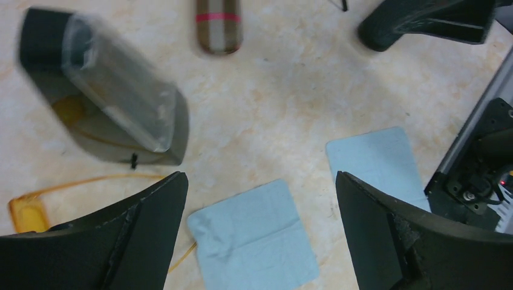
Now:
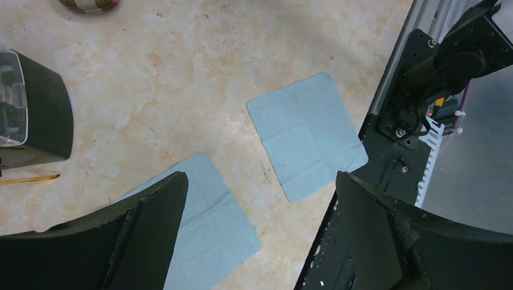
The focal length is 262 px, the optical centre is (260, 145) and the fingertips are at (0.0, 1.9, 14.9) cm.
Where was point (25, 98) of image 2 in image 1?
[172, 117]
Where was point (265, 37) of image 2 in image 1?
[350, 88]
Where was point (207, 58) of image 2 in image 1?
[298, 100]
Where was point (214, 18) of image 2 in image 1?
[309, 67]
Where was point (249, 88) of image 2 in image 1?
[330, 131]
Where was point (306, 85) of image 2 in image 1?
[380, 135]
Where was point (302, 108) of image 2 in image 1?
[374, 156]
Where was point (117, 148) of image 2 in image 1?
[215, 163]
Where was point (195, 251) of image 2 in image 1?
[263, 264]
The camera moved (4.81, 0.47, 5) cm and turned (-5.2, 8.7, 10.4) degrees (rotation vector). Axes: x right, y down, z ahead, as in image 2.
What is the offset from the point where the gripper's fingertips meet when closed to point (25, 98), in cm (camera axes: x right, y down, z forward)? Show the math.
Match in image 1: (172, 117)
Lens distortion: small
Without the rotation = (172, 117) rotated by (5.2, -8.7, -10.4) degrees = (118, 112)
Shift in x = 118 - 25 = 93 px
Pixels from centre = 118 - 260 = -142 px
Depth = (focal length · move right - pixels from centre · move ahead) / shift = (262 · 4.81 - (-142) · 5) / 93 = (1260.22 - (-710)) / 93 = 1970.22 / 93 = 21.2 cm
Right of the camera ≈ -19.3 cm
Down from the camera ≈ -3.8 cm
Offset = (right, down, depth) - fingertips = (-19.3, -3.8, 21.2) - (0.0, 1.9, 14.9) = (-19.3, -5.7, 6.3) cm
If I closed now, would that point be between the fingertips? no
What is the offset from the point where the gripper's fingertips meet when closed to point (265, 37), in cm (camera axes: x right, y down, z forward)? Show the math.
Match in image 1: (350, 88)
Lens distortion: small
Without the rotation = (350, 88) rotated by (5.2, -8.7, -10.4) degrees = (296, 53)
Shift in x = 296 - 265 = 31 px
Pixels from centre = 296 - 260 = 36 px
Depth = (focal length · move right - pixels from centre · move ahead) / shift = (262 · 4.81 - 36 · 5) / 31 = (1260.22 - 180) / 31 = 1080.22 / 31 = 34.8 cm
Right of the camera = (x - centre x) · depth / focal length = (265 - 260) · 34.8 / 262 = 0.7 cm
Down from the camera = (y - centre y) · depth / focal length = (37 - 145) · 34.8 / 262 = -14.3 cm
Offset = (right, down, depth) - fingertips = (0.7, -14.3, 34.8) - (0.0, 1.9, 14.9) = (0.7, -16.2, 19.9) cm
If I closed now, would that point be between the fingertips? no
